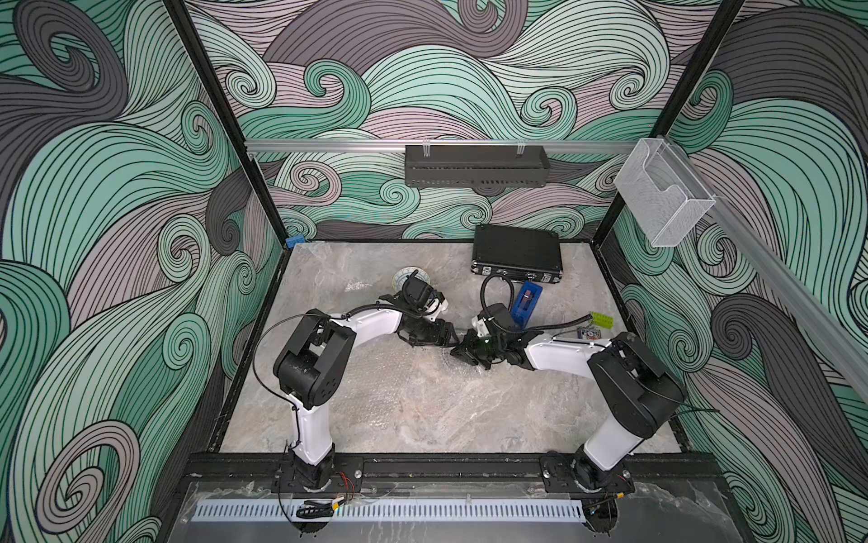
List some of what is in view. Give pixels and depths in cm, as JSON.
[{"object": "black base rail", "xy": [702, 466], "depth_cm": 76.8}, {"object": "blue corner clip", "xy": [290, 242], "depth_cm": 124.4}, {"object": "white slotted cable duct", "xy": [202, 510], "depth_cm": 70.8}, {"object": "black hard case", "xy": [494, 247], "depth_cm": 116.2}]
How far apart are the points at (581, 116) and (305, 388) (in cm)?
97.0
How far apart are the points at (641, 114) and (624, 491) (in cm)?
95.4
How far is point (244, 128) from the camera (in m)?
0.949
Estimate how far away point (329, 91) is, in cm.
88.1
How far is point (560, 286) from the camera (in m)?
1.102
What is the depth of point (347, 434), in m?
0.812
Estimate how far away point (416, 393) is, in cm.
87.2
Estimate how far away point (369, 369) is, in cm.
91.5
